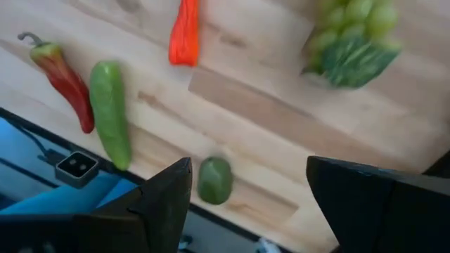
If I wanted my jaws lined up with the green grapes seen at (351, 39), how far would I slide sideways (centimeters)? Right 9.0 cm
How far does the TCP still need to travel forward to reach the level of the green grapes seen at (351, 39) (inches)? Approximately 4.0 in
